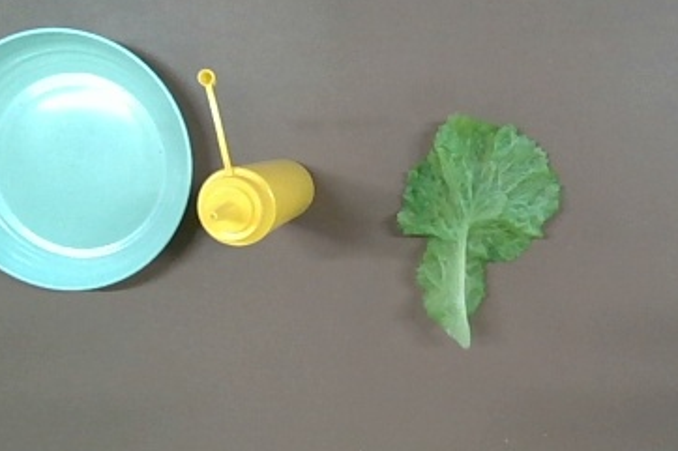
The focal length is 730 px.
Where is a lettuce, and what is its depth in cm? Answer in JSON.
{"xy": [474, 212], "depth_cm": 55.2}
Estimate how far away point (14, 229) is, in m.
0.572
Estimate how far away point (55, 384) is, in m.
0.601
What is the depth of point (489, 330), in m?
0.587
